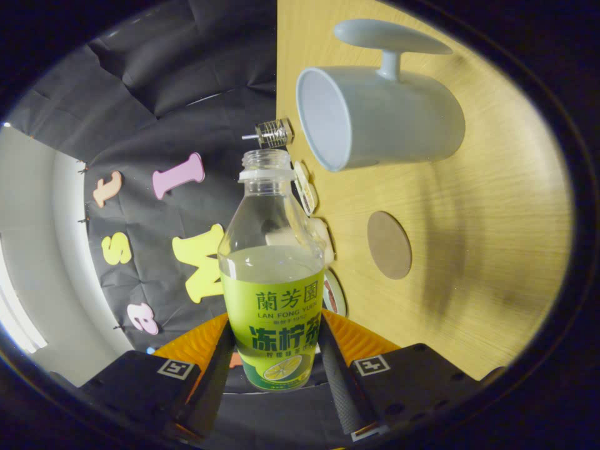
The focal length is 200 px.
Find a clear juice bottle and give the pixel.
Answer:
[271, 275]

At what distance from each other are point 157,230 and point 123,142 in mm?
603

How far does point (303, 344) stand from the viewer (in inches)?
4.16

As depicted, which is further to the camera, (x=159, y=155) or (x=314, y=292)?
(x=159, y=155)

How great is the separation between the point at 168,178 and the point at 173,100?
0.459 metres

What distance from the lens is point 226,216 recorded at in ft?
2.408

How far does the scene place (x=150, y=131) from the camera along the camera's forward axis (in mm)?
661

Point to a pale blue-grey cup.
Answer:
(390, 119)

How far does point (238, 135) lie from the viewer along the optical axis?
2.337 feet

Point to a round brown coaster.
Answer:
(389,245)

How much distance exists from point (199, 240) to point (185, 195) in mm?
218

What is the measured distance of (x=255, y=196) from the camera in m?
0.105

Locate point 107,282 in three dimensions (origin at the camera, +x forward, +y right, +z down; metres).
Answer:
(0.688, -1.074, 0.376)

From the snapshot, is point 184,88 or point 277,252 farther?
point 184,88

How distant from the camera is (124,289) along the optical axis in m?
0.705

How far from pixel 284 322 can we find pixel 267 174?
0.092 m

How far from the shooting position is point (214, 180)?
71.9 cm

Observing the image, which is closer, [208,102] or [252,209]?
[252,209]

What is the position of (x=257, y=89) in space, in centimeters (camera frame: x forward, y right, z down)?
(69.7, -16.0, -71.6)

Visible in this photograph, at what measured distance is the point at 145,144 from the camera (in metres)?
0.665

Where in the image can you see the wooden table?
[484, 262]
